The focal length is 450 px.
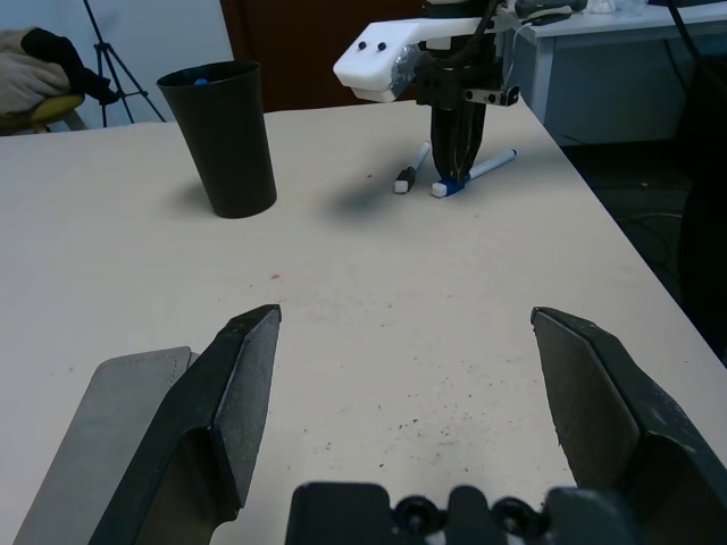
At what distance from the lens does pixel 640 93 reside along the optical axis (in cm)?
182.0

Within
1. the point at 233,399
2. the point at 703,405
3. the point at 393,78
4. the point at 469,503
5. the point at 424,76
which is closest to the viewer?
the point at 469,503

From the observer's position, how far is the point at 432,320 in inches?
10.07

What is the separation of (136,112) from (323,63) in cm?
95.8

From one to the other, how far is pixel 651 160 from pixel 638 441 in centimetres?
223.8

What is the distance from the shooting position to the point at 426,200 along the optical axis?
374mm

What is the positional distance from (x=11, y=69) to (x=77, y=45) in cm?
82.8

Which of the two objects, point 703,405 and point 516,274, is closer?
point 703,405

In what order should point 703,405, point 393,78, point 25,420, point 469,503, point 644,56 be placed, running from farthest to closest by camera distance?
point 644,56, point 393,78, point 25,420, point 703,405, point 469,503

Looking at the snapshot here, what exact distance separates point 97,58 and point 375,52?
221.4 centimetres

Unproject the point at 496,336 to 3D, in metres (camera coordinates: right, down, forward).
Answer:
(0.072, 0.034, 0.240)

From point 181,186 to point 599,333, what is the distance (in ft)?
1.459

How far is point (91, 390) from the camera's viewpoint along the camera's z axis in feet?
0.686

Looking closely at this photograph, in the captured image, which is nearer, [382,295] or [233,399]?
[233,399]

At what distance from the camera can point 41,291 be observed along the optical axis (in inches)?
12.85

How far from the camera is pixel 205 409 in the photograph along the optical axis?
78 mm

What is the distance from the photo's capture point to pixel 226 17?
1.842m

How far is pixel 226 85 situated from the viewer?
12.34 inches

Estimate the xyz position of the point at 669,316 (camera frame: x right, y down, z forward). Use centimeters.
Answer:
(16.4, 2.3, 23.6)

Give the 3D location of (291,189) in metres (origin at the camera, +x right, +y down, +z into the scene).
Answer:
(-0.068, -0.081, 0.421)

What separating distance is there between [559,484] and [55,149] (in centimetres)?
72.2

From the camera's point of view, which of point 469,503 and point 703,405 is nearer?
point 469,503

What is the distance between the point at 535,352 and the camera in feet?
0.747
